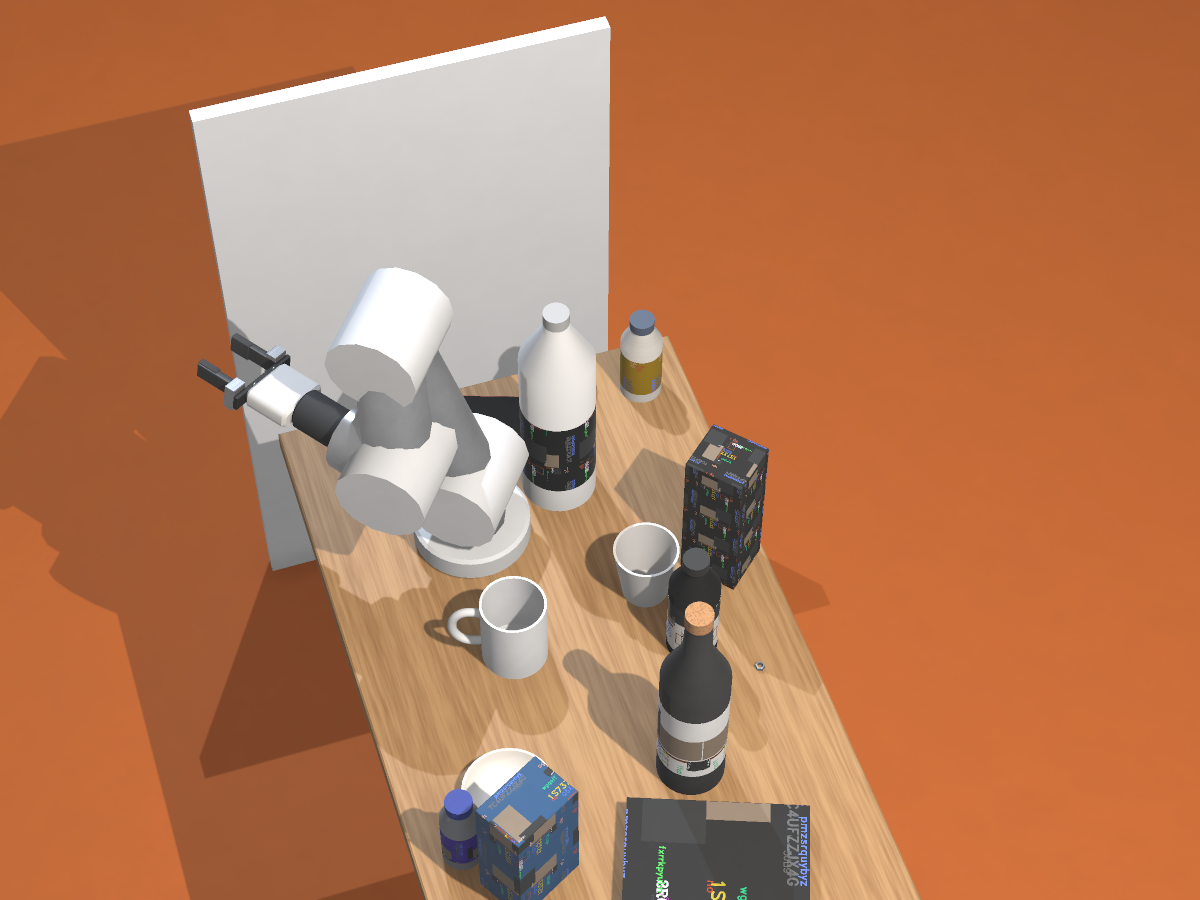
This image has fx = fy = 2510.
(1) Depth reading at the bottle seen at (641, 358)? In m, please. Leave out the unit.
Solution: 3.01
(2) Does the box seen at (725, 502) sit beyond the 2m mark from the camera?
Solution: yes
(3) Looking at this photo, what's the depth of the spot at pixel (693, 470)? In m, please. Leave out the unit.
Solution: 2.77
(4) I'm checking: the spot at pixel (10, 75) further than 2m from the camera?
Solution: yes
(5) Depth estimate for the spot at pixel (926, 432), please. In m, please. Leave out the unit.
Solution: 3.88
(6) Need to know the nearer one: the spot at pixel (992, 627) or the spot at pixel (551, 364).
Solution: spot at pixel (551, 364)
